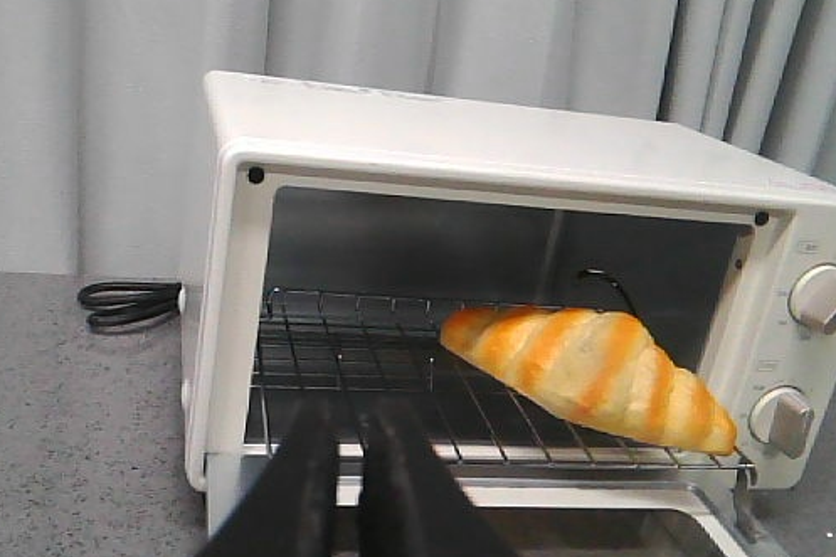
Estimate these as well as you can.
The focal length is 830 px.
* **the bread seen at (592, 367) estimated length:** 14.4 cm
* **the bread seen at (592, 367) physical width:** 6.1 cm
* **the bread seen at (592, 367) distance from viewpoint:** 41.7 cm
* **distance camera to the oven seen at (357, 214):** 58.1 cm
